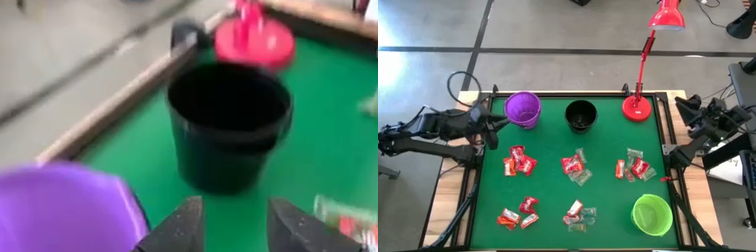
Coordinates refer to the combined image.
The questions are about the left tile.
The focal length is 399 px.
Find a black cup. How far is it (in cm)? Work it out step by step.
Location: (227, 122)
Edge pixels: (223, 62), (243, 191)
Size in pixels = √((243 − 223)² + (191 − 62)²) = 131 px
Real size ≈ 16.1 cm
Depth = focal length × real size ÷ size in pixels = 399 × 16.1 ÷ 131 = 49.0 cm
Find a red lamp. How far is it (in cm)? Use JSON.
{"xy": [253, 39], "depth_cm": 70.5}
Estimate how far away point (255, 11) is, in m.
0.667
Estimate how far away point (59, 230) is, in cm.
36.1
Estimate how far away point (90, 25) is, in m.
2.493
